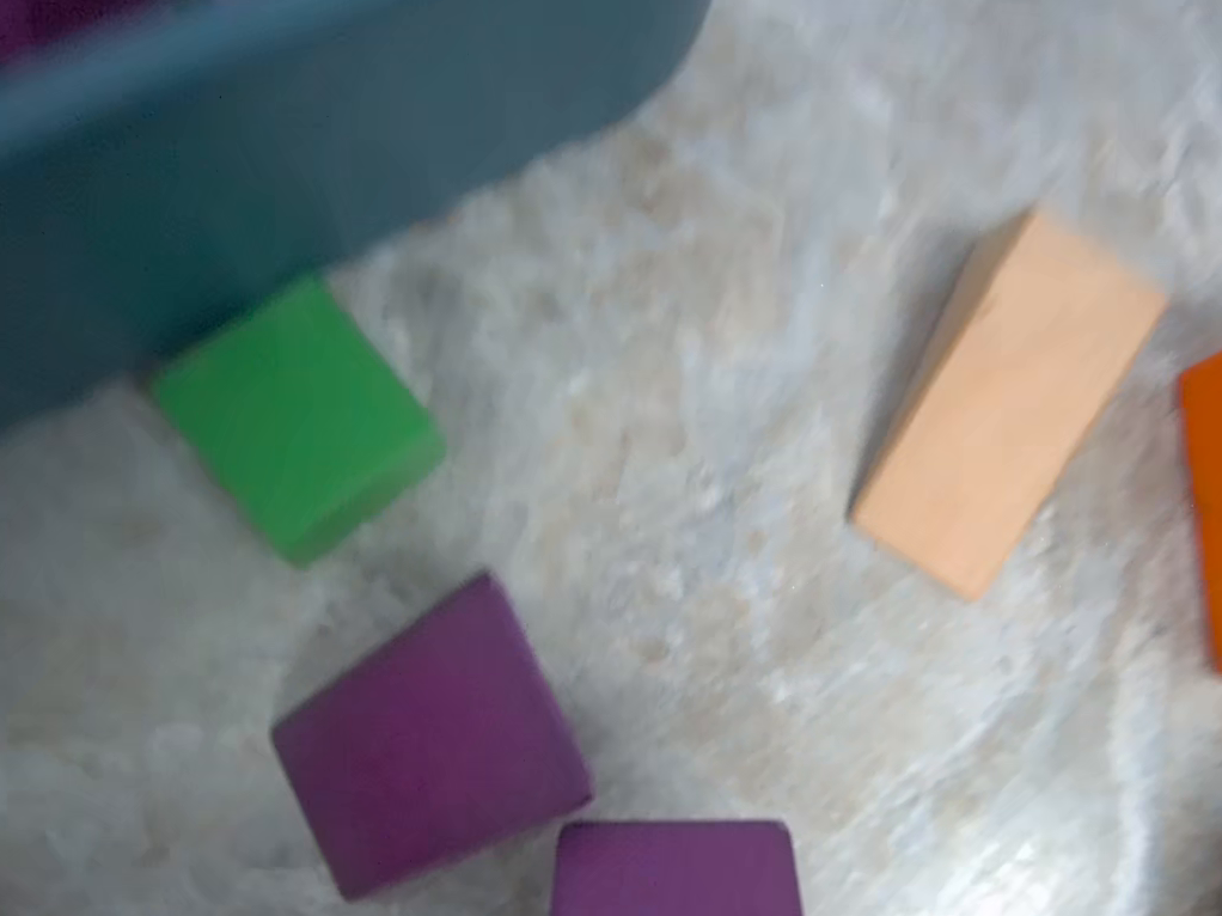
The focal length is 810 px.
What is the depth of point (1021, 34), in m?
0.170
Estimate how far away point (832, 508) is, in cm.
14.7
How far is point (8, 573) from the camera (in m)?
0.122
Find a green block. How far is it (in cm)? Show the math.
Position in the image: (285, 398)
Edges: (219, 482), (379, 357)
Size in the image = sqrt((379 - 219)**2 + (482 - 357)**2) = 203 px
Physical size ~ 2.8 cm
Depth = focal length * physical size / size in the image = 810 * 2.8 / 203 = 11.2 cm
